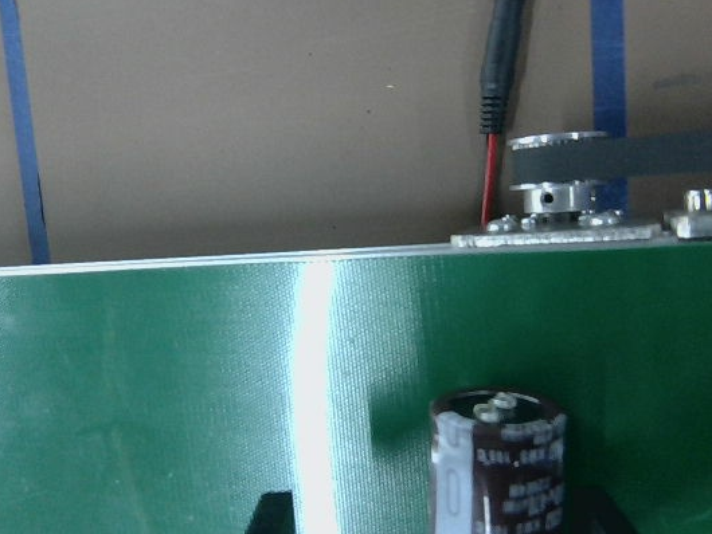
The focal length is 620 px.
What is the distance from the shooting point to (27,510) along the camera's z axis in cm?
21.5

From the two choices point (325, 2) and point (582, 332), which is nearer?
point (582, 332)

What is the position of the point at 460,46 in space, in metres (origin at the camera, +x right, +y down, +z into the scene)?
(0.036, -0.076, 0.213)

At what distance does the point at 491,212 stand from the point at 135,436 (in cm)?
13.7

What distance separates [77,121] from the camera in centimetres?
27.1

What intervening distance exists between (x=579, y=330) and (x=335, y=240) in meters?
0.111

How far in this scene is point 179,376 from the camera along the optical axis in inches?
7.42

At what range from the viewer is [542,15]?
0.663ft

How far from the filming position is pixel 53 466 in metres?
0.210

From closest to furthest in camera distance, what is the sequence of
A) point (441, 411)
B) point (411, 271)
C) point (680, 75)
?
point (441, 411) → point (411, 271) → point (680, 75)

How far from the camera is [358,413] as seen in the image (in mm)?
170

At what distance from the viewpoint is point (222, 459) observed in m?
0.187

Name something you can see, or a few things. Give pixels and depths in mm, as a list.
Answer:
- capacitor (497, 501): 128 mm

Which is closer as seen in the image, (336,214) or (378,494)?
(378,494)

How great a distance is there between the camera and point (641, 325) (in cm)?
14.2

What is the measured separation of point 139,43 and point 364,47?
9.6cm

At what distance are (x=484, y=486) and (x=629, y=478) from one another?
0.145ft

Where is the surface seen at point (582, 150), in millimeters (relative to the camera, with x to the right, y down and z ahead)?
(59, -30, 159)
